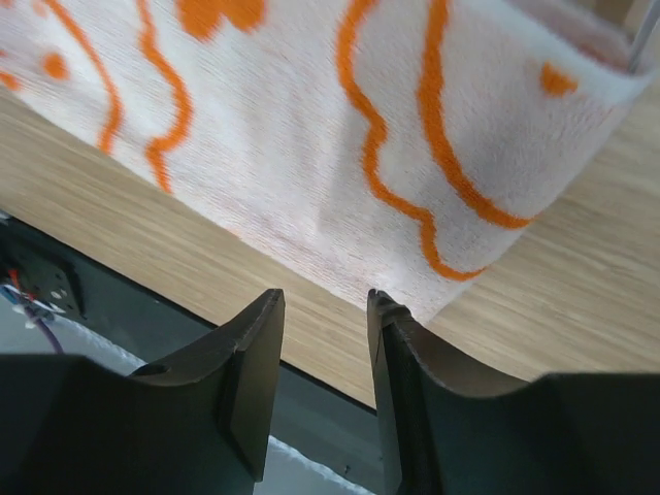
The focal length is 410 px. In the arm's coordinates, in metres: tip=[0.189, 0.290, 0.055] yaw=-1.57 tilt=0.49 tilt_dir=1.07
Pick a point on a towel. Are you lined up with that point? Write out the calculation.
Towel: pixel (378, 143)
Where the gripper would land: (358, 246)
Offset right in the picture ≈ 0.007 m
Offset up in the picture ≈ 0.049 m
Picture right, in the arm's axes = (cos(yaw), sin(yaw)) = (cos(-1.57), sin(-1.57)) = (0.001, -1.000)
Picture up, in the arm's axes = (-sin(yaw), cos(yaw)) = (1.000, 0.001)
Move = offset right * picture right + offset up * picture up = 0.007 * (0.001, -1.000) + 0.049 * (1.000, 0.001) = (0.049, -0.007) m
Goal = tip + move = (0.189, 0.290) + (0.049, -0.007) = (0.238, 0.283) m
Length of the move = sqrt(0.049^2 + (-0.007)^2) = 0.049 m
Lined up (within 0.02 m)? 0.049 >= 0.02, so no
